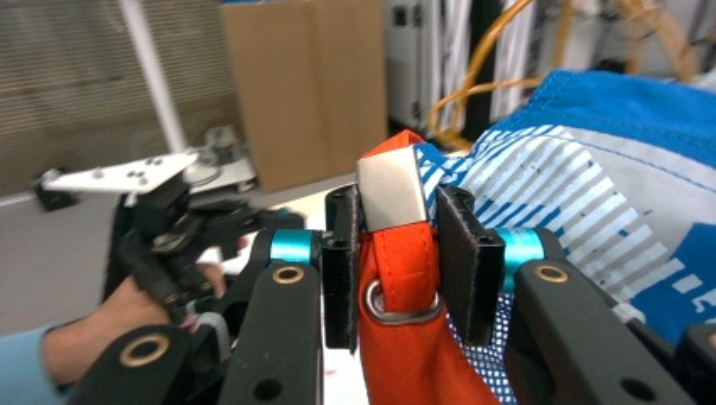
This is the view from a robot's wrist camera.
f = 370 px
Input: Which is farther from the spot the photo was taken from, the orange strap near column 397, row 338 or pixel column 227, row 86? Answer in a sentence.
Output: Of the orange strap near column 397, row 338 and pixel column 227, row 86, the more distant from the viewpoint is pixel column 227, row 86.
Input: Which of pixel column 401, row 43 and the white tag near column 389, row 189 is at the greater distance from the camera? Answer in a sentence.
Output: Out of pixel column 401, row 43 and the white tag near column 389, row 189, the one further from the camera is pixel column 401, row 43.
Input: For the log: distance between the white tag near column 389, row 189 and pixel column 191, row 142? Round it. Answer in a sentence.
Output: A string stretched from the white tag near column 389, row 189 to pixel column 191, row 142 would measure 8 ft.
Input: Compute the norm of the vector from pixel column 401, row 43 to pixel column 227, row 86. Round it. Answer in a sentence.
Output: Between pixel column 401, row 43 and pixel column 227, row 86, the distance is 4 ft.
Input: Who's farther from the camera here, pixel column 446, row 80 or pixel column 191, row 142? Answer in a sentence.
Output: Between pixel column 446, row 80 and pixel column 191, row 142, the one lying at greater depth is pixel column 191, row 142.
